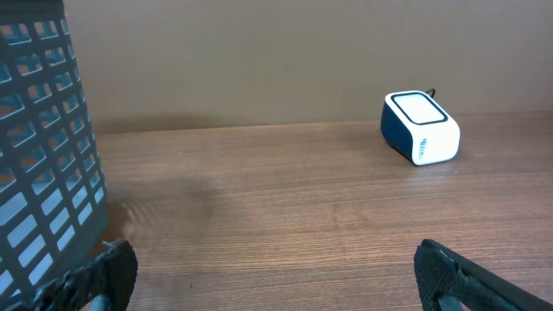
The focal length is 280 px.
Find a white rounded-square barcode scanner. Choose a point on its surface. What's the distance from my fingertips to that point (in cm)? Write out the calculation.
Where the fingertips would meet: pixel (275, 255), depth ≈ 9.5 cm
White rounded-square barcode scanner: pixel (421, 132), depth ≈ 43.6 cm
Forward = object depth − fingertip depth = 43.6 − 9.5 = 34.1 cm
Right of the fingertips ≈ 22.4 cm
Down from the fingertips ≈ -7.1 cm
Straight-line distance = √(forward² + right² + down²) = √(34.1² + 22.4² + (-7.1)²) = 41.4 cm
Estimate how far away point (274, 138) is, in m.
0.56
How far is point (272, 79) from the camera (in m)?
0.58
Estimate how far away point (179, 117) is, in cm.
61.5
